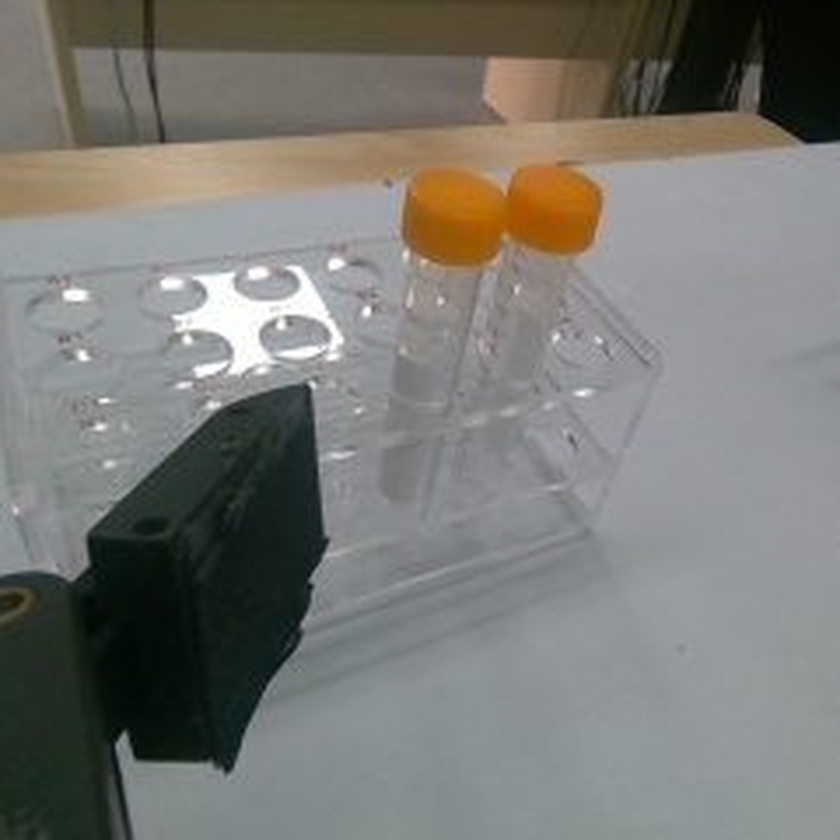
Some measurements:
How much is the width of the orange cap seen at (456,201)?
1: 1.9 cm 2: 9.2 cm 3: 4.2 cm
1
